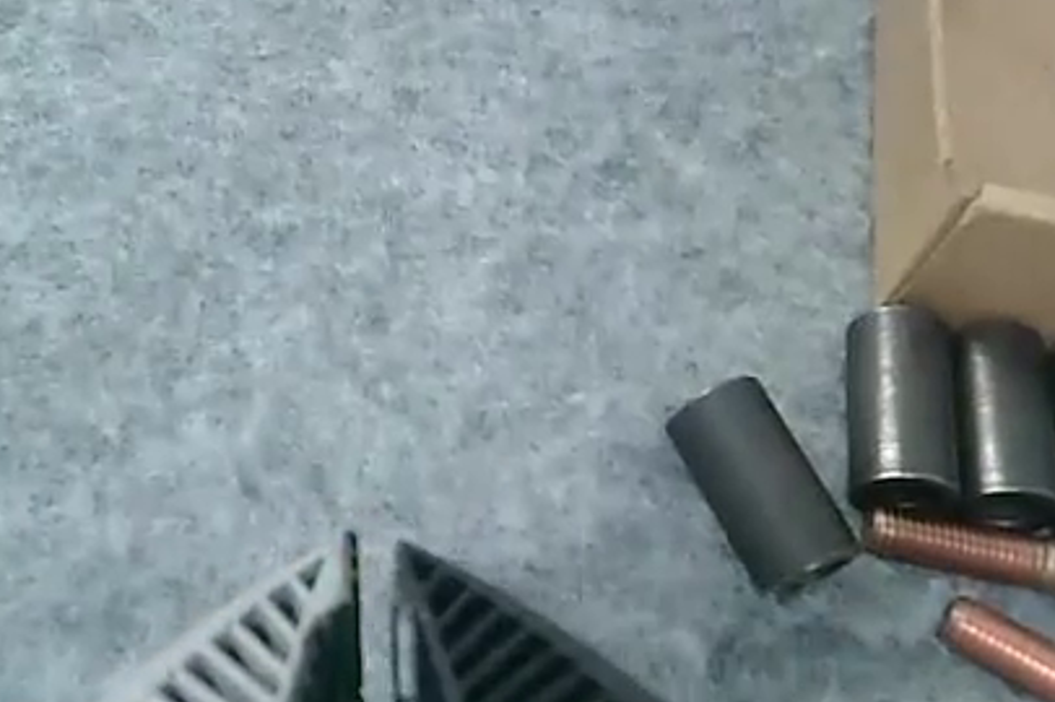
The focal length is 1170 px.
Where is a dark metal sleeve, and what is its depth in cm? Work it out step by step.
Position in the image: (754, 477)
Opposite edges: (706, 396), (816, 579)
Span in the image = sqrt((816 - 706)**2 + (579 - 396)**2) = 214 px
True span ~ 3.1 cm
Depth = focal length * true span / span in the image = 1170 * 3.1 / 214 = 16.9 cm
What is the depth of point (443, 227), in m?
0.21
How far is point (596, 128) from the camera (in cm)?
22.0
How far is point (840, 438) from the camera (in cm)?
20.0
